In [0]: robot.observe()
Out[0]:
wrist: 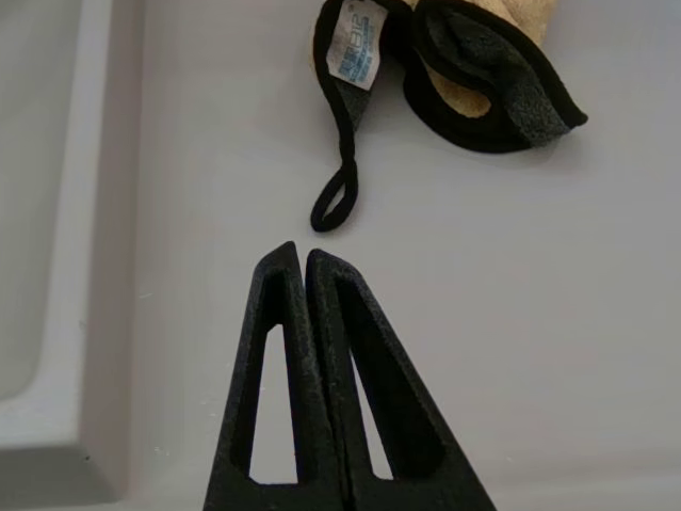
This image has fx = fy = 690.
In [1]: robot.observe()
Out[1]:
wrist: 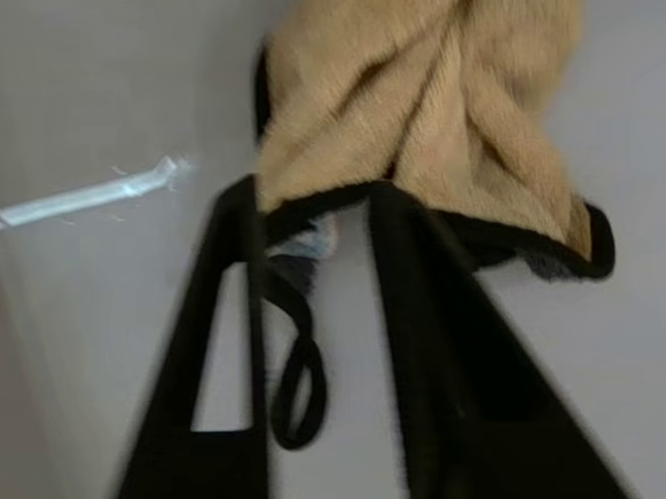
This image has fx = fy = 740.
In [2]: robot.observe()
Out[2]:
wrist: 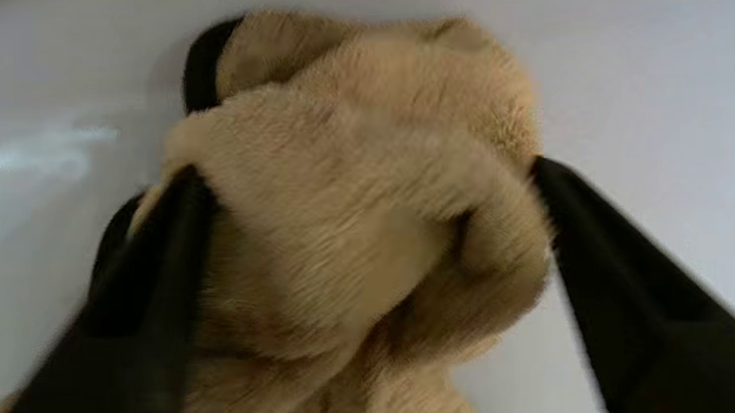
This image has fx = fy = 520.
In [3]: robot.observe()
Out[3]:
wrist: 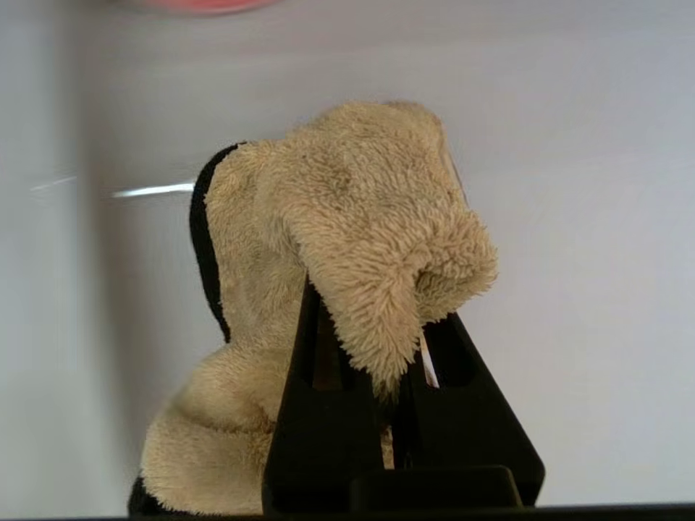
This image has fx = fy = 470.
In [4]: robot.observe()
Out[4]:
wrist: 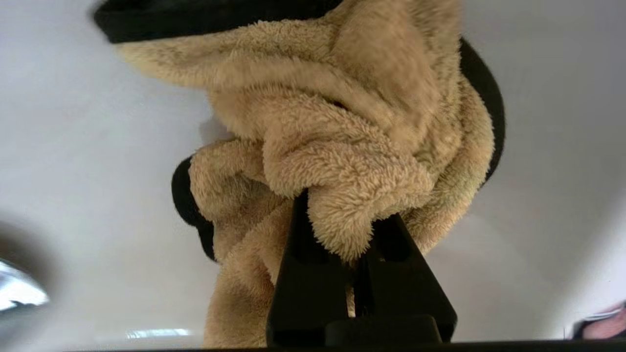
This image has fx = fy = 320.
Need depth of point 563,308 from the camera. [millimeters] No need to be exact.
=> about 276 mm
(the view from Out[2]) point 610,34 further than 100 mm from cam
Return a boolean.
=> true
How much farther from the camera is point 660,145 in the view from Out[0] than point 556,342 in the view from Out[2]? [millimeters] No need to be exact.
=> 166 mm
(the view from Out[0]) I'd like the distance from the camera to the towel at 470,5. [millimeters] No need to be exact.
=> about 311 mm
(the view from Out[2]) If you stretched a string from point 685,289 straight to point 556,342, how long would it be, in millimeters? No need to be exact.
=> about 124 mm
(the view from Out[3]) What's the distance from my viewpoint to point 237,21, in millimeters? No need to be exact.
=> about 243 mm
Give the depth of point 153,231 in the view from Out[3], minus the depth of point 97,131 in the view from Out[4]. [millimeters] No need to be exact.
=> 109 mm
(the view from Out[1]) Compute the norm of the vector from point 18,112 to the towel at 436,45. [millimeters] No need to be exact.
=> about 154 mm
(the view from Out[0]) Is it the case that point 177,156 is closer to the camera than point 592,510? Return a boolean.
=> false
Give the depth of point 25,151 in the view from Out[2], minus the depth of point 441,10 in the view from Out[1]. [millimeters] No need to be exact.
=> -98 mm
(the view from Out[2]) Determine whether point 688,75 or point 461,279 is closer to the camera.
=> point 461,279
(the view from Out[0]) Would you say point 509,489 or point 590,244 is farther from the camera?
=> point 590,244
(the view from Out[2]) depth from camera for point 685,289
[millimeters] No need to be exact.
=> about 86 mm
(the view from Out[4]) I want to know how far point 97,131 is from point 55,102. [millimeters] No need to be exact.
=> about 18 mm
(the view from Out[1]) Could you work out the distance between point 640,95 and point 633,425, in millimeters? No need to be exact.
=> about 127 mm
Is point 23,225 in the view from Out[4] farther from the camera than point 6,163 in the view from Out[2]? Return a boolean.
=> true
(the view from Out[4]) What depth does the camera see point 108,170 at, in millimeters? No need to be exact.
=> about 147 mm
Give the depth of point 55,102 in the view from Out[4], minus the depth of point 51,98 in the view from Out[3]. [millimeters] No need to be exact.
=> -92 mm
